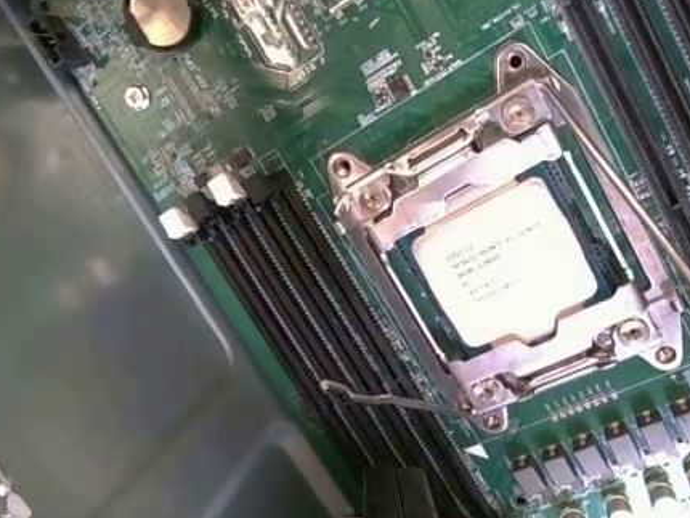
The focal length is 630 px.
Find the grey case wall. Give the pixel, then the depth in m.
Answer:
(4, 255), 0.153 m

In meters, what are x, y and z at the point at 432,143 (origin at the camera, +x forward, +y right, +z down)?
(0.178, 0.024, -0.032)

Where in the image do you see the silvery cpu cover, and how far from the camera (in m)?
(392, 214), 0.183 m

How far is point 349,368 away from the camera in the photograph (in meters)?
0.206

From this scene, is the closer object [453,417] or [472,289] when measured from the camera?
[472,289]

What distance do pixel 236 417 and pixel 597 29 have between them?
0.151 metres

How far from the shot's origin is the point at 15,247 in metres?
0.158

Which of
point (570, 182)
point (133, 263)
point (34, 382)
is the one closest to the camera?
point (34, 382)

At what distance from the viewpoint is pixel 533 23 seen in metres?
0.168

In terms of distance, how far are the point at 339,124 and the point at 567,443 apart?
4.82 inches

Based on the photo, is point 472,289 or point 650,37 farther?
point 472,289

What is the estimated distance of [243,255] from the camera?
20.7 centimetres

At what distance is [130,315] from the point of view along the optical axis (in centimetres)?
18.2

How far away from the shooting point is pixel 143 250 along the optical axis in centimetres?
20.0

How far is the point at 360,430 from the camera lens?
21.5 cm

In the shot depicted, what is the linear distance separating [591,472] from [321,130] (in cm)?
13.4

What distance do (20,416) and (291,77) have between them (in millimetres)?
116

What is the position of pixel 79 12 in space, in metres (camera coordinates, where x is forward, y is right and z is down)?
(0.200, -0.082, -0.076)

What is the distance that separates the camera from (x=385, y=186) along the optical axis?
0.184 meters
